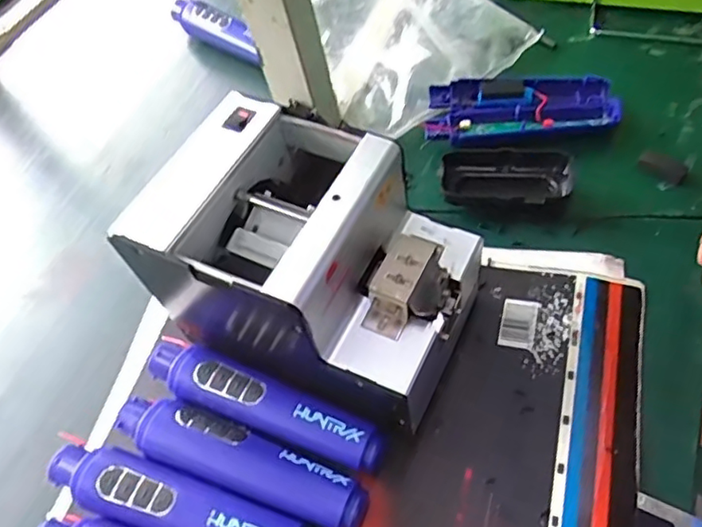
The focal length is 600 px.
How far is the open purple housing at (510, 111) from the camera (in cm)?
55.1
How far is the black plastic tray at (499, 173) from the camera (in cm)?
52.1
